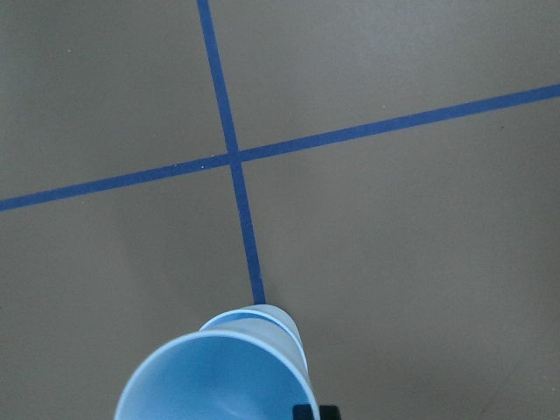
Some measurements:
Query: How far away does pixel <448, 346> sit from the point where this was shot? Reply in plain English.
Result: 315 mm or so.
Query: Given 200 mm, is pixel <219, 234> nearer the camera than that? Yes or no?
Result: No.
Query: Give me the range from the camera to pixel <234, 320>. Reply in plain English.
Result: Its depth is about 325 mm.
Query: Distance of pixel <528, 17> from the lens? Reply in plain English.
Result: Its depth is about 321 mm.
Query: What's the distance to pixel <283, 300> from the camera position? Reply in plain English.
Result: The camera is 331 mm from pixel <283, 300>.
Query: what depth is pixel <262, 311> at
Reply in plain English.
Result: Maybe 309 mm.
